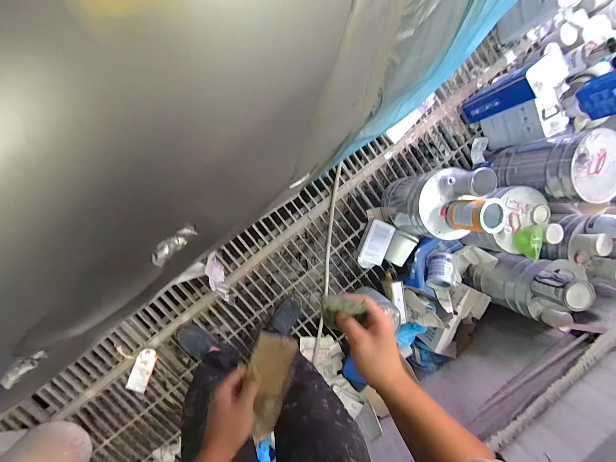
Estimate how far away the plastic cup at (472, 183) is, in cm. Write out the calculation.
Opposite edges: (453, 186), (497, 179)
Real size ≈ 14.9 cm
Apparent size = √((497 - 453)² + (186 - 179)²) = 45 px
Focal length ≈ 260 px
Distance = focal length · real size / apparent size = 260 · 14.9 / 45 = 86.1 cm
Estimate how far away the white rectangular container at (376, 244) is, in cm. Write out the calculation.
Opposite edges: (383, 221), (363, 268)
Real size ≈ 23.4 cm
Apparent size = √((383 - 363)² + (268 - 221)²) = 51 px
Distance = focal length · real size / apparent size = 260 · 23.4 / 51 = 119.3 cm
